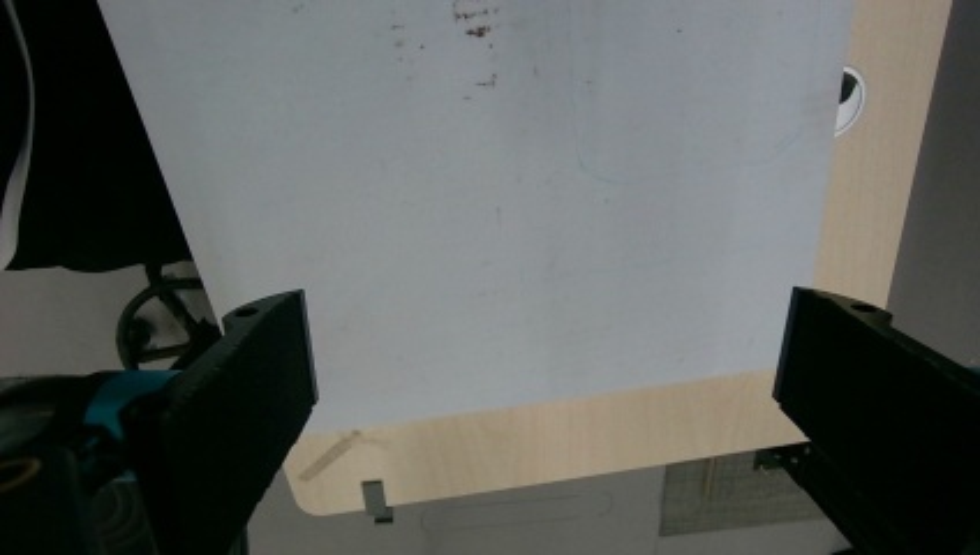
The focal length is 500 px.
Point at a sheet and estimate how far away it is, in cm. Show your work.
Position in the image: (521, 209)
Endpoints: (181, 216), (821, 216)
Apparent span = 821 - 181 = 640 px
Real span: about 50.7 cm
Distance from the camera = focal length * real span / apparent span = 500 * 50.7 / 640 = 39.6 cm
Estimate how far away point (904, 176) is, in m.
0.429
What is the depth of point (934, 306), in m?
1.256
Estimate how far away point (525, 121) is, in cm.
36.5
